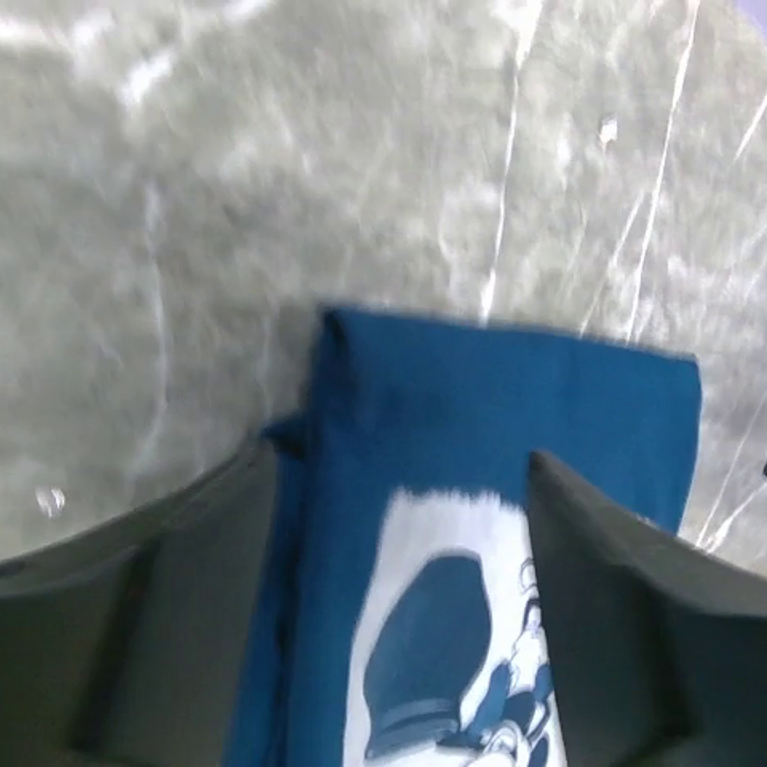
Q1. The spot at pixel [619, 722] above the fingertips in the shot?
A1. no

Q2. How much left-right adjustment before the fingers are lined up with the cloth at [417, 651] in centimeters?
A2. right by 0.4

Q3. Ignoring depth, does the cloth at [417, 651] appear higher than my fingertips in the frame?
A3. no

